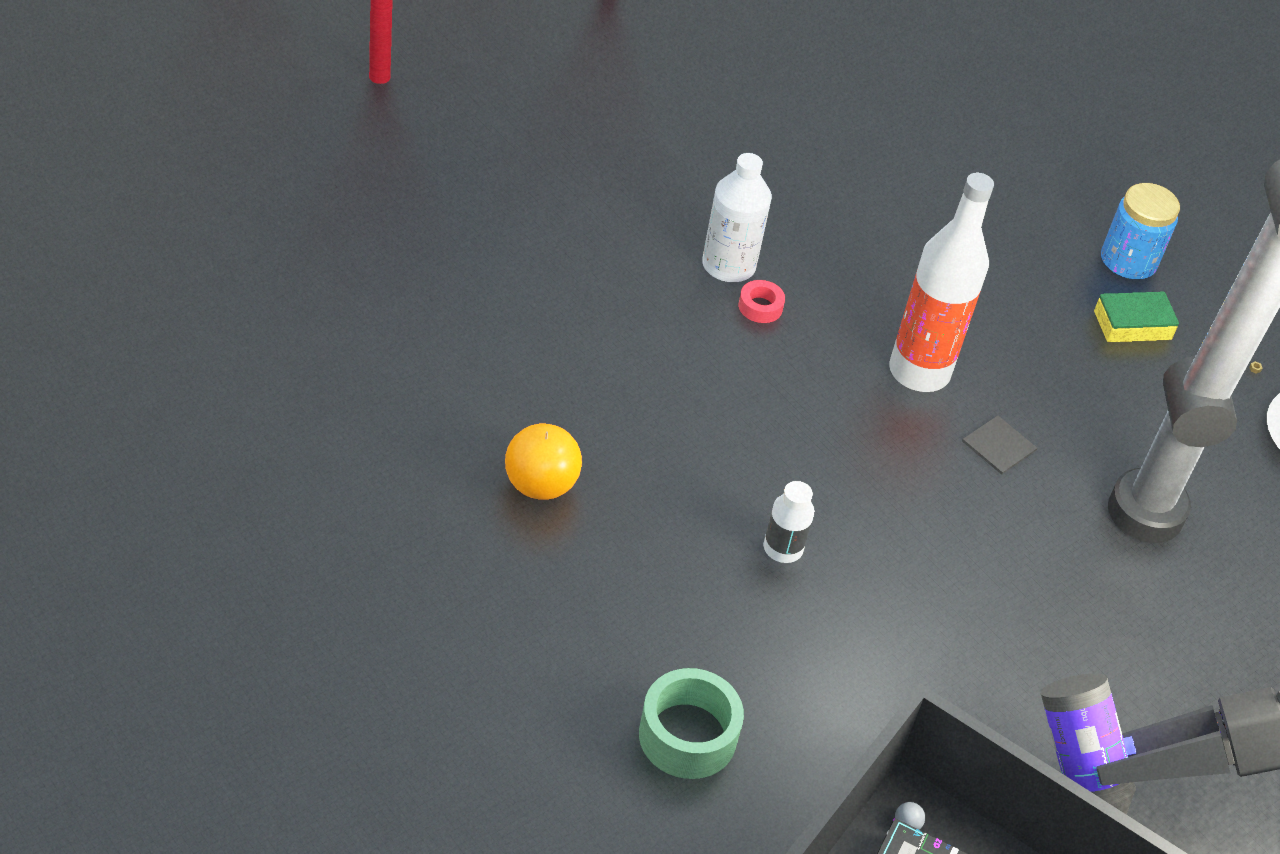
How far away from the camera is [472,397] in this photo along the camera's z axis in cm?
230.0

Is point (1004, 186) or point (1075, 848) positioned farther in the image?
point (1004, 186)

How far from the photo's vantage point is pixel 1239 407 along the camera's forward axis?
2.43 m

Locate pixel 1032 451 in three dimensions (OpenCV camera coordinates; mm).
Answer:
(458, 29, 2339)

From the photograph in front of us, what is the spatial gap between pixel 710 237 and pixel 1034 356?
16.62 inches

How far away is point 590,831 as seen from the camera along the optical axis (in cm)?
194.7

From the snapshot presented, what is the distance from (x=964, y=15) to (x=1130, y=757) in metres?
1.33

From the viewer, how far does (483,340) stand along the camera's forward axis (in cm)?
236.1

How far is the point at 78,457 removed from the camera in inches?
85.73

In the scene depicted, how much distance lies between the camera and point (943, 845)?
193.6cm

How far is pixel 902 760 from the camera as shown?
2.03m

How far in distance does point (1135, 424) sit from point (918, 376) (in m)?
0.27

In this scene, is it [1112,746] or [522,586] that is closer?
[1112,746]

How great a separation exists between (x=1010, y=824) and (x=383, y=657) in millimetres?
653

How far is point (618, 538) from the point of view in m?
2.19

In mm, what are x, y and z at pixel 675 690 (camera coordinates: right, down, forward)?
(36, 267, 2031)

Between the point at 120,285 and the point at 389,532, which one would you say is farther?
the point at 120,285
